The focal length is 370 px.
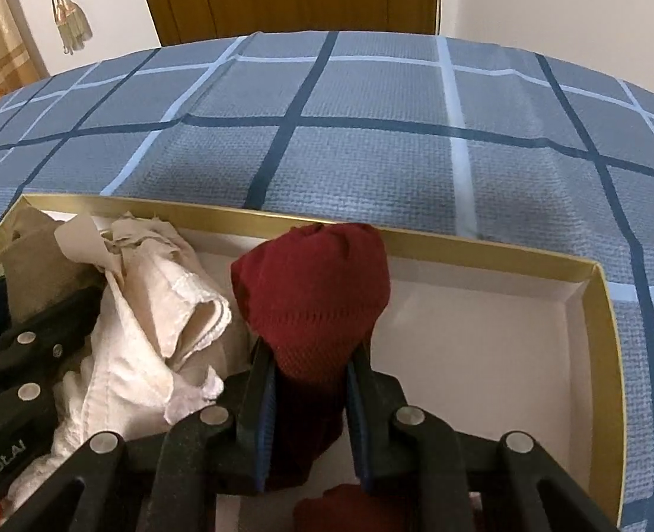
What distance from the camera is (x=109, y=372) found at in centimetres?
8.4

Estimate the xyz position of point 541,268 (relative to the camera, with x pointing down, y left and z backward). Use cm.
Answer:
(0.2, -8.5, -12.6)

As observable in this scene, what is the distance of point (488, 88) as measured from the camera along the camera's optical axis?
237mm

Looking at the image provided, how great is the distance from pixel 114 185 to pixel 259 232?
0.127 m

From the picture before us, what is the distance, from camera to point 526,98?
0.750 ft

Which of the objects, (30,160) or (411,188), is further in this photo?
(30,160)

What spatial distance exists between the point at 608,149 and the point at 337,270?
237 millimetres

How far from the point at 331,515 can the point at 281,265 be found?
0.225 ft

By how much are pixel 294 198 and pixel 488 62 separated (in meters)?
0.231

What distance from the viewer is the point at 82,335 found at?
10.9 centimetres

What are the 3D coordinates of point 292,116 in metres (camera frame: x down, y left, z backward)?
(-0.098, 0.022, -0.225)

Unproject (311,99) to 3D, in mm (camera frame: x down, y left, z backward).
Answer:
(-116, 10, -236)

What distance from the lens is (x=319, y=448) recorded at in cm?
10.8

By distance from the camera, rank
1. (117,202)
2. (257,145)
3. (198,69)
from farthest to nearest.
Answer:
(198,69) → (257,145) → (117,202)

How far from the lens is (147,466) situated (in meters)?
0.063

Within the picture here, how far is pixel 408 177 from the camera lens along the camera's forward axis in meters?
0.185

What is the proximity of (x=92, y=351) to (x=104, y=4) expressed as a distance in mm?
1188

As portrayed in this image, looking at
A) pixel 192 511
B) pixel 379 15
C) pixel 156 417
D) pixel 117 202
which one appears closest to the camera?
pixel 192 511

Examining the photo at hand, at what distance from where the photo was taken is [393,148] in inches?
7.83

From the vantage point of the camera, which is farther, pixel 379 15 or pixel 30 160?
pixel 379 15

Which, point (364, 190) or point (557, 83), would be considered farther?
point (557, 83)

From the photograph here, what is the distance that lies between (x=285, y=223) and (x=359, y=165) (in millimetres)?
72

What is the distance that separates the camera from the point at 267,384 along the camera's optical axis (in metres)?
0.091
